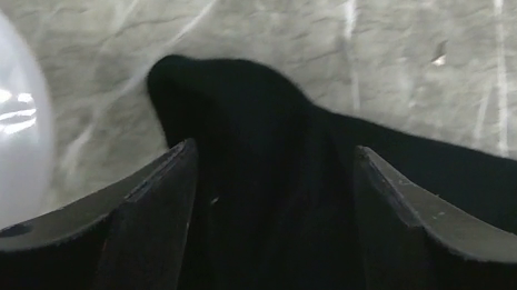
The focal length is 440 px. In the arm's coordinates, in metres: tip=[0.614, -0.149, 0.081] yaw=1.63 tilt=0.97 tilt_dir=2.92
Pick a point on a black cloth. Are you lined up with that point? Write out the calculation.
Black cloth: at (272, 286)
Spot straight below the gripper: (235, 144)
Error right in the picture ≈ 0.017 m
Error up in the picture ≈ -0.066 m
Picture right, in the arm's axes = (cos(yaw), sin(yaw)) = (cos(1.63), sin(1.63)) = (-0.059, 0.998)
Picture up, in the arm's axes = (-sin(yaw), cos(yaw)) = (-0.998, -0.059)
Move = error right × picture right + error up × picture up = 0.017 × (-0.059, 0.998) + (-0.066) × (-0.998, -0.059) = (0.065, 0.021) m
Goal = tip + move = (0.614, -0.149) + (0.065, 0.021) = (0.679, -0.128) m
Length of the move = √(0.065² + 0.021²) = 0.068 m
Lined up (within 0.02 m)? 0.068 ≥ 0.02, so no
